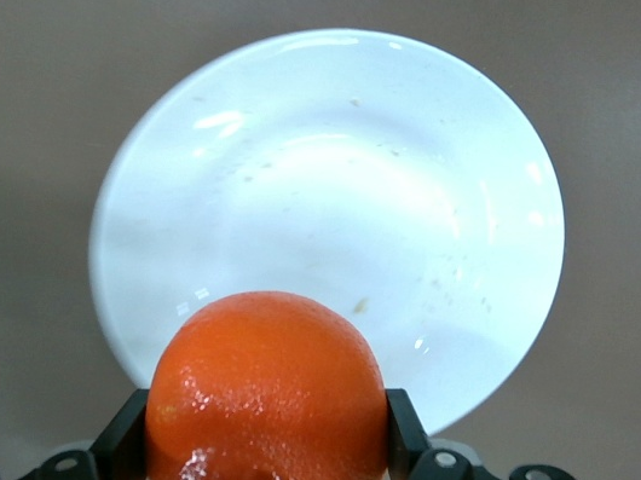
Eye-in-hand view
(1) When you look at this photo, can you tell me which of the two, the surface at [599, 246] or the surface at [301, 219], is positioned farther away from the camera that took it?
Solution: surface at [599, 246]
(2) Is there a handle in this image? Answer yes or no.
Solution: no
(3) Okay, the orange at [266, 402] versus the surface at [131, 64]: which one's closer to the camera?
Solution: orange at [266, 402]
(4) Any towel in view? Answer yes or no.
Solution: no
